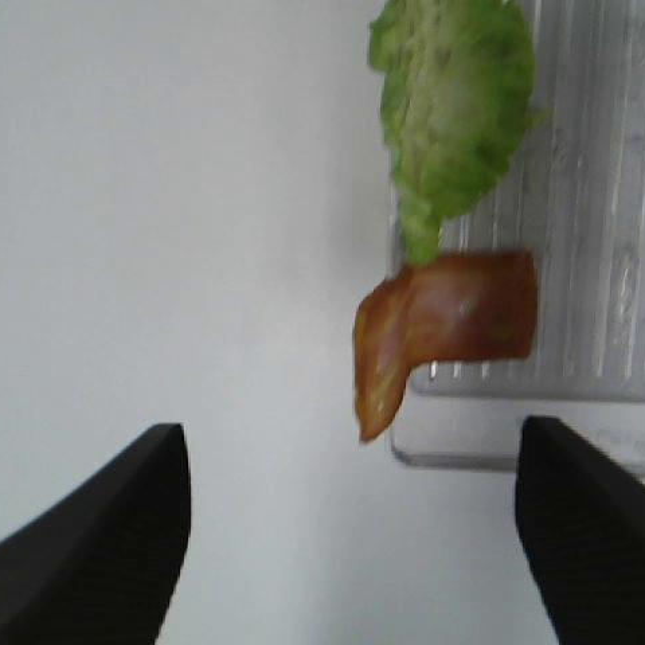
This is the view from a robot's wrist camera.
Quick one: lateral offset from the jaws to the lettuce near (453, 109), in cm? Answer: 4.0 right
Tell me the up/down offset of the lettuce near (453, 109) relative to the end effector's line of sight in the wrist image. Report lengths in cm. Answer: 4.9 up
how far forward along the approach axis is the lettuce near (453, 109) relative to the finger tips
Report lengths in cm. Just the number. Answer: 14.8
